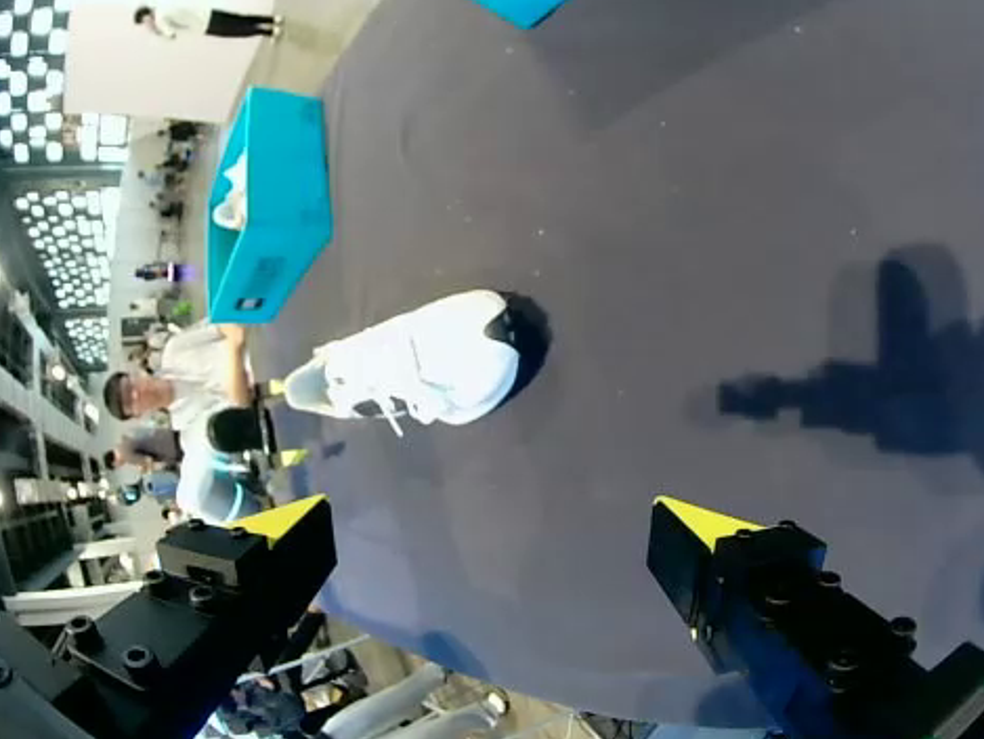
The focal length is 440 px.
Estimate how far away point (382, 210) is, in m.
0.514
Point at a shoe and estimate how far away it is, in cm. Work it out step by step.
Location: (424, 360)
Endpoints: (385, 322), (424, 422)
Size in the image = √((424 − 385)² + (422 − 322)²) = 107 px
True size ≈ 9.1 cm
Depth = focal length × true size ÷ size in the image = 440 × 9.1 ÷ 107 = 37.4 cm
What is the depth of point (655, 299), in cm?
28.3
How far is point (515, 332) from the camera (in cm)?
37.3
